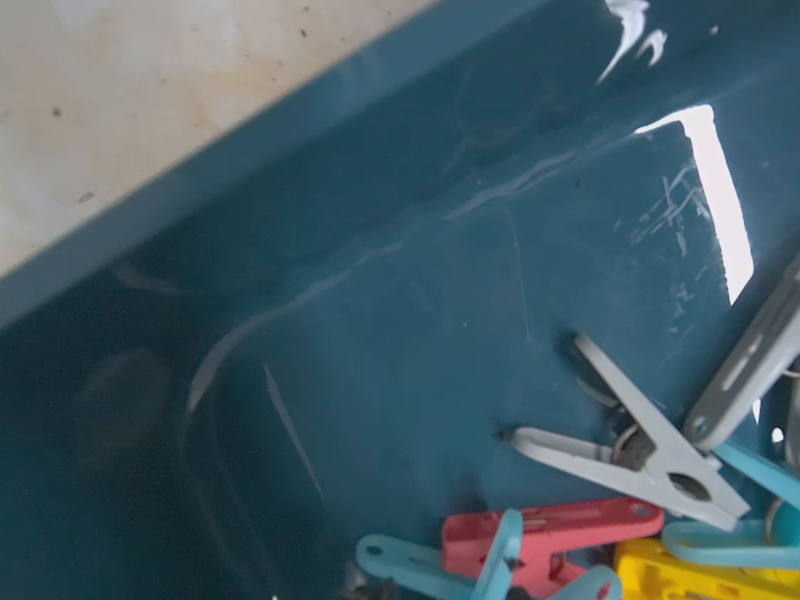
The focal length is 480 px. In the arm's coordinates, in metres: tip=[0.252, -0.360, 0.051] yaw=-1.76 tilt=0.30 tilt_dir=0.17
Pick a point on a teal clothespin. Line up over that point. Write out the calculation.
Teal clothespin: pixel (488, 586)
Where the gripper would land: (438, 498)
Error right in the image ≈ 0.012 m
Error up in the image ≈ -0.005 m
Image right, in the arm's axes = (cos(yaw), sin(yaw)) = (cos(-1.76), sin(-1.76)) = (-0.188, -0.982)
Image up, in the arm's axes = (-sin(yaw), cos(yaw)) = (0.982, -0.188)
Move = error right * image right + error up * image up = 0.012 * (-0.188, -0.982) + (-0.005) * (0.982, -0.188) = (-0.007, -0.011) m
New position = tip + move = (0.252, -0.360) + (-0.007, -0.011) = (0.245, -0.371) m
Distance to move = sqrt((-0.007)^2 + (-0.011)^2) = 0.013 m
Lined up already (within 0.02 m)? 0.013 < 0.02, so yes
